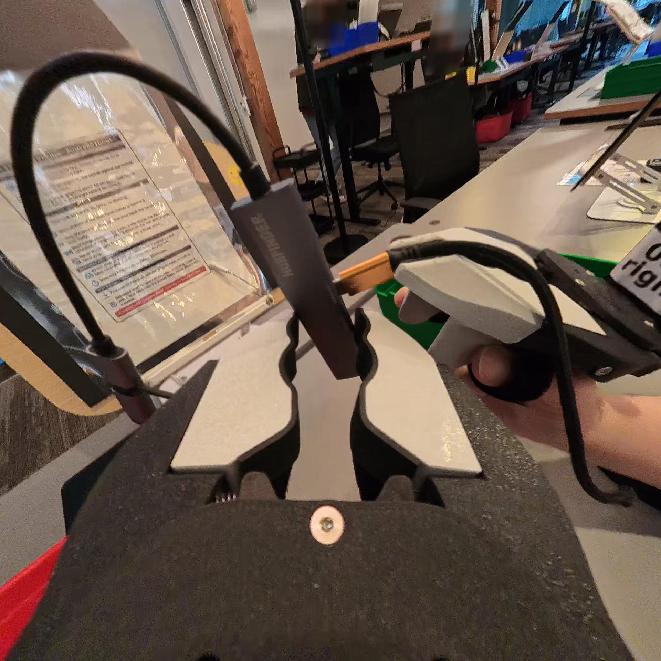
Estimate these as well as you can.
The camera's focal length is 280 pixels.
> Which is at a greater distance from the camera, the spot at pixel <85, 7> or the spot at pixel <233, 55>?
the spot at pixel <233, 55>
> Which is at a greater distance from the camera, the spot at pixel <27, 371> or the spot at pixel <431, 127>?
the spot at pixel <431, 127>
> Which is at a greater distance from the camera, the spot at pixel <276, 172> or the spot at pixel <68, 175>?
the spot at pixel <276, 172>
> distance from camera to the spot at pixel <50, 493>?
40.7 centimetres
> How far would I have to move to get from the spot at pixel <276, 172> to the spot at pixel <50, 493> in a straight line?
292.5 centimetres
> how far between the spot at pixel <27, 371> and the spot at pixel <85, 7>
44.0 centimetres
